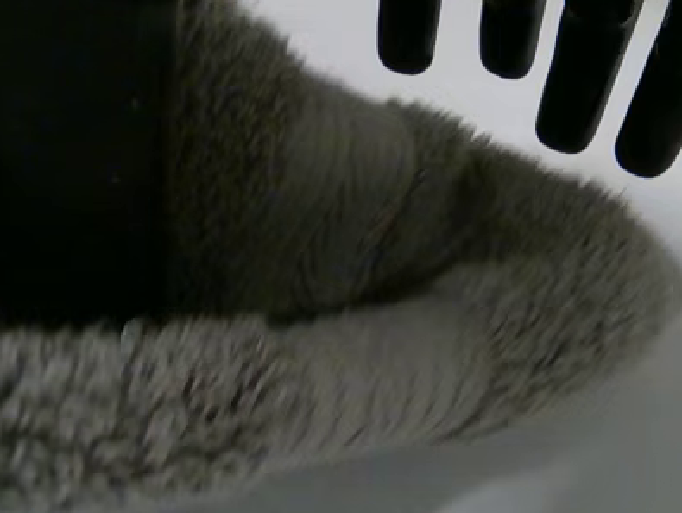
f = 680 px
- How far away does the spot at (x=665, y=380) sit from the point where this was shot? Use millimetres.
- ~162 millimetres
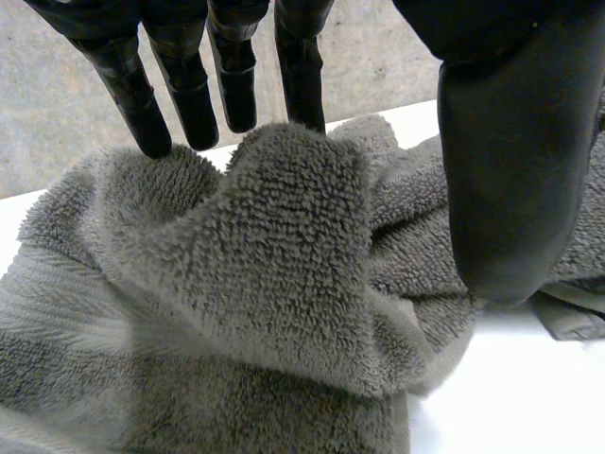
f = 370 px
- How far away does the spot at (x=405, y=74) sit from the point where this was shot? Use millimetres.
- ~728 millimetres
